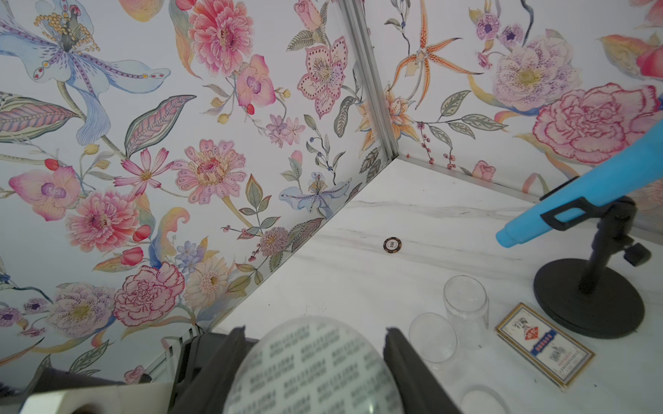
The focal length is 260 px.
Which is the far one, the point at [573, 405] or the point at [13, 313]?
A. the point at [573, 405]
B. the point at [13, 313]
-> B
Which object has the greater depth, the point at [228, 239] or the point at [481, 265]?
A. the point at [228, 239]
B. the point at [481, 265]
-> A
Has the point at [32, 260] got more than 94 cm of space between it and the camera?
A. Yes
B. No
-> B
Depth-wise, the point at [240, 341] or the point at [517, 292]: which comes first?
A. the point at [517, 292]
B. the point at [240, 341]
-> B
